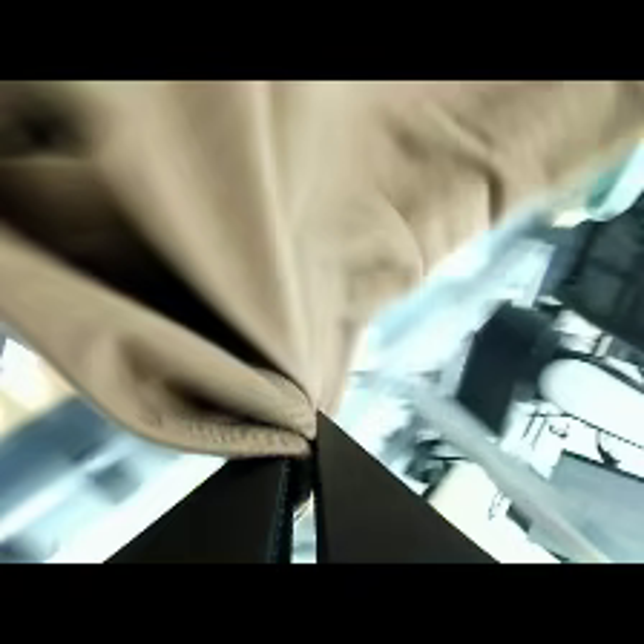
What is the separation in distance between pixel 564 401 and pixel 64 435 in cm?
51.8

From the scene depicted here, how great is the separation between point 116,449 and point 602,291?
5.160 ft

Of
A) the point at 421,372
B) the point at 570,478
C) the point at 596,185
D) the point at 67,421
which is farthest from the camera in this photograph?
the point at 570,478

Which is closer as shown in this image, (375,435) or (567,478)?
(375,435)

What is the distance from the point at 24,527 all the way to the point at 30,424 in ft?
0.181

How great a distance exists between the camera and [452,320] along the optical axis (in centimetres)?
68.5

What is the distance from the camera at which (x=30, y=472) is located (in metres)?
0.299

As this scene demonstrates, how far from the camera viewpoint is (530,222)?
2.663 feet

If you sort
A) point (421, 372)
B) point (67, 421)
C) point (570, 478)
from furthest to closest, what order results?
point (570, 478)
point (421, 372)
point (67, 421)

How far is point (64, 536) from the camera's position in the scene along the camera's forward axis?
337 millimetres

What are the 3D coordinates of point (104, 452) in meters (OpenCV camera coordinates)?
(-0.095, 0.059, 0.338)

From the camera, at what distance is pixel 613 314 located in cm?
166.0

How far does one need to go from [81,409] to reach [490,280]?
0.545m

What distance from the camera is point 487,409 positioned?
2.404 feet

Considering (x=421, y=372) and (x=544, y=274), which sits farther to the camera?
(x=544, y=274)

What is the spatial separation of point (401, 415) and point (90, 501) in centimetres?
40.6

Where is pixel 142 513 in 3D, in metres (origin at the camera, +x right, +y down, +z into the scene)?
(-0.089, 0.101, 0.387)

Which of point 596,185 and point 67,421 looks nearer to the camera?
point 67,421

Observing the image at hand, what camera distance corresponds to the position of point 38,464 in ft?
0.988

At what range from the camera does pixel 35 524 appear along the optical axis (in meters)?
0.315

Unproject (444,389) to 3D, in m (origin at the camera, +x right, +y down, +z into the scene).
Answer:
(0.152, 0.059, 0.728)

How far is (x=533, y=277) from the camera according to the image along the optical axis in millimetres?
894

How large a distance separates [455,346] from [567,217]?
1.155ft
